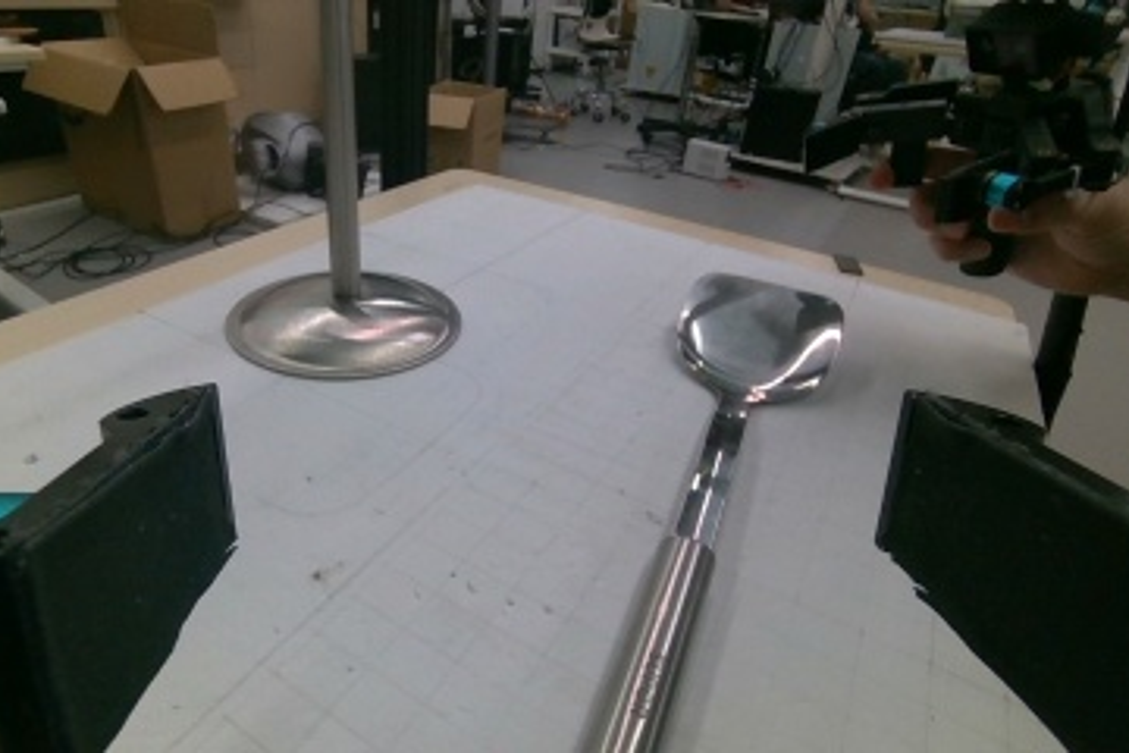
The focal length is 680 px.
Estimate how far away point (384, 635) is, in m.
0.24
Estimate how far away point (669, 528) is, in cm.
29.6
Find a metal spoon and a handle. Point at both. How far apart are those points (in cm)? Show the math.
Metal spoon: pixel (757, 331), depth ~ 43.8 cm
Handle: pixel (631, 707), depth ~ 21.9 cm
Gap in the image plane ~ 18.8 cm
Depth gap = 43.8 - 21.9 = 21.9 cm
Distance = sqrt(gap in the image plane**2 + depth gap**2) = sqrt(18.8**2 + 21.9**2) = 28.9 cm
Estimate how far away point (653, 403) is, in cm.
38.8
